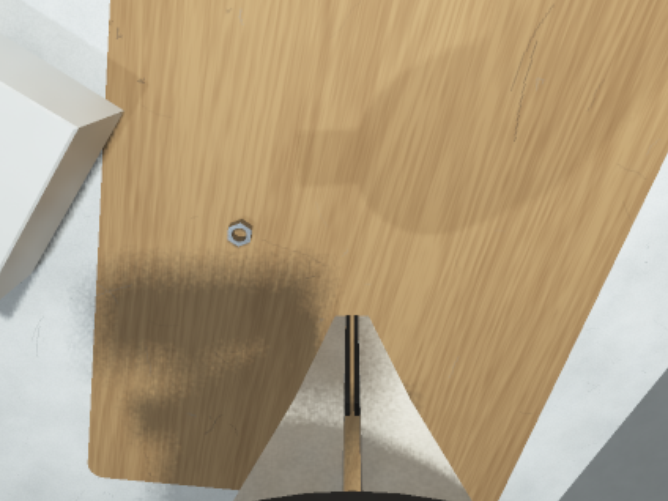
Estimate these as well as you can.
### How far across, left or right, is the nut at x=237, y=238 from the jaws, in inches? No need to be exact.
left by 2 in

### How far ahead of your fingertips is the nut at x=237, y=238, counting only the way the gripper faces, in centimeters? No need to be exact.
7 cm

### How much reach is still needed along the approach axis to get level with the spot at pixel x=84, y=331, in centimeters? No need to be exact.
6 cm

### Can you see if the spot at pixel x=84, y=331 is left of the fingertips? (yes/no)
yes

